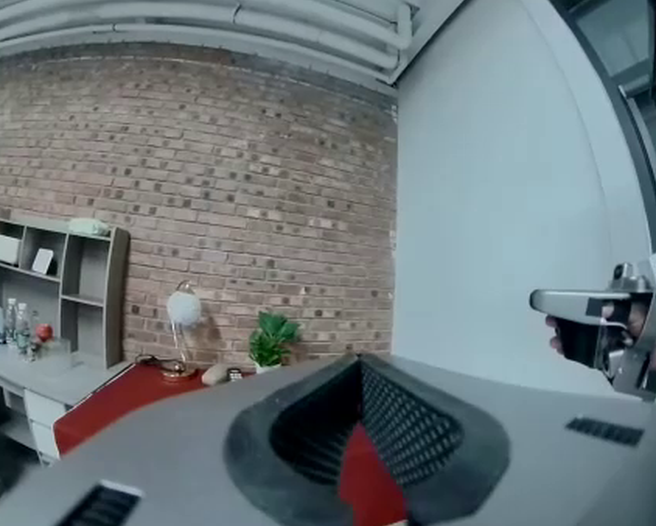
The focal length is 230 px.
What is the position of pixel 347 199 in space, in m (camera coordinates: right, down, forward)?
(0.108, -0.357, 1.290)

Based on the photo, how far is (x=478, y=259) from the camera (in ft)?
2.722

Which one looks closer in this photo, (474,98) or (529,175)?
(529,175)

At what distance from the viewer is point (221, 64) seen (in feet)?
3.605

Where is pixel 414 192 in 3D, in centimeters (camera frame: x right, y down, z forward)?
(49.3, -40.3, 124.3)

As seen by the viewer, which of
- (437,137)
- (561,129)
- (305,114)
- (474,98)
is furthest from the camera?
(305,114)

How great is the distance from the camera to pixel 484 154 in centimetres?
79.8

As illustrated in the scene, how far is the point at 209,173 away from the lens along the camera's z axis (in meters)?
1.084

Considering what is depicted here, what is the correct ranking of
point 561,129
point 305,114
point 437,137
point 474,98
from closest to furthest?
point 561,129 → point 474,98 → point 437,137 → point 305,114

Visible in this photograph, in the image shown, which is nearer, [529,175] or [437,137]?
[529,175]

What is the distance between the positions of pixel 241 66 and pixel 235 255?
1.178m

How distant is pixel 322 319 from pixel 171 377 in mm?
731

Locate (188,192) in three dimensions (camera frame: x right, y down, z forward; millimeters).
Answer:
(-696, -335, 1054)

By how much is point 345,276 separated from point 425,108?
1125mm

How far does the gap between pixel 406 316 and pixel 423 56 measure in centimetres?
171.6

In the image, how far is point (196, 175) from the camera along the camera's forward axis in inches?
41.95

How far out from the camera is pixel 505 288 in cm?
70.2

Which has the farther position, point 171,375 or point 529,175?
point 171,375

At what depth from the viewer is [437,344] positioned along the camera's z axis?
0.994 metres

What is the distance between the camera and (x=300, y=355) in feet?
3.851

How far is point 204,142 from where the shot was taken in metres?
1.076

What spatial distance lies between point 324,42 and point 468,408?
160.1 centimetres

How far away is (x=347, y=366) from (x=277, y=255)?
3.591ft
